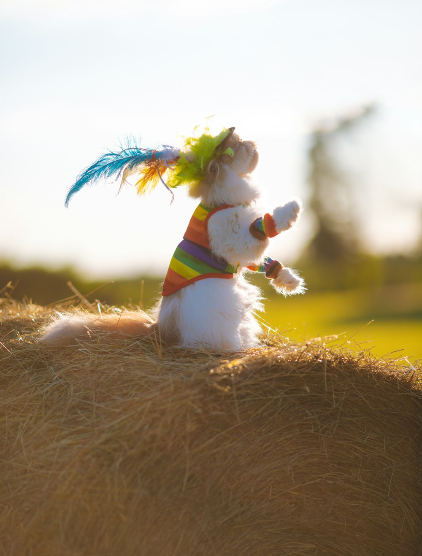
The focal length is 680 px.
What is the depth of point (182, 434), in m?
0.989
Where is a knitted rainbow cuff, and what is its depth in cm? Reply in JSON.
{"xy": [267, 267], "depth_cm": 130.4}
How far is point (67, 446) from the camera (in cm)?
100.9
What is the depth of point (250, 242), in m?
1.198
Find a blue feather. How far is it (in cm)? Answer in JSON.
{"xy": [113, 165], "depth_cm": 126.0}
